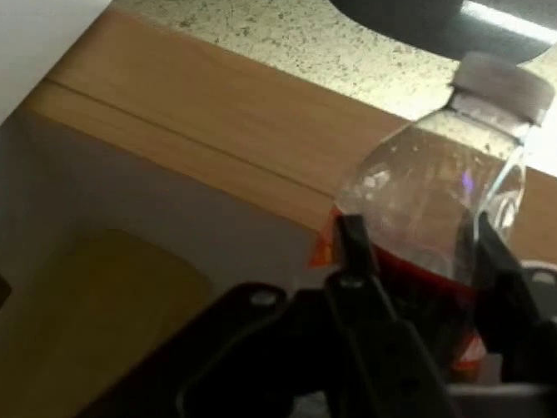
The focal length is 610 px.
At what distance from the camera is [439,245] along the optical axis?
0.151 m

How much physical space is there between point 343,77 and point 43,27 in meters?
0.400

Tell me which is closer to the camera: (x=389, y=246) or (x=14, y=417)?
(x=389, y=246)

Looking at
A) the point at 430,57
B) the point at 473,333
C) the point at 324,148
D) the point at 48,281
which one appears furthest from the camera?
the point at 430,57

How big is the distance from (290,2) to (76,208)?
40.6cm

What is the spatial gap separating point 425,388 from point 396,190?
7.9 centimetres

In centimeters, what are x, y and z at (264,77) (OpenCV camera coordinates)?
(-0.6, -6.2, 28.3)

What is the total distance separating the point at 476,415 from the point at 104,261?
0.932ft

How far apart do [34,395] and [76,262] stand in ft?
0.238

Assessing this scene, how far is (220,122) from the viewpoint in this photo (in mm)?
272

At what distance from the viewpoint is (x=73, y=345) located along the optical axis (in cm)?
32.3

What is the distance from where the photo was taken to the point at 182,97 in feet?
0.909

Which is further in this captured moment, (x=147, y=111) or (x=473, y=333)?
(x=147, y=111)

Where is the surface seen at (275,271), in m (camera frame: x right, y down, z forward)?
(-0.001, 0.030, 0.300)

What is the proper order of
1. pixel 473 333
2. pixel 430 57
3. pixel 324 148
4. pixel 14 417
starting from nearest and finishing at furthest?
1. pixel 473 333
2. pixel 324 148
3. pixel 14 417
4. pixel 430 57

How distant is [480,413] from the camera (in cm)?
9.2

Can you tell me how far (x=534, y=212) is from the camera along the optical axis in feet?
0.827

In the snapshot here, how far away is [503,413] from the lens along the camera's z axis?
0.092 m

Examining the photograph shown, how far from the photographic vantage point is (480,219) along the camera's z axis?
15.4 cm

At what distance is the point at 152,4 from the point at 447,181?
1.874ft

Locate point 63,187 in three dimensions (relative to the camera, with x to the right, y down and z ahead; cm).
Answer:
(-11.3, -1.1, 32.8)

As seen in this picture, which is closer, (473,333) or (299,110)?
(473,333)

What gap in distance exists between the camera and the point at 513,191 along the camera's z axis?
16.3cm
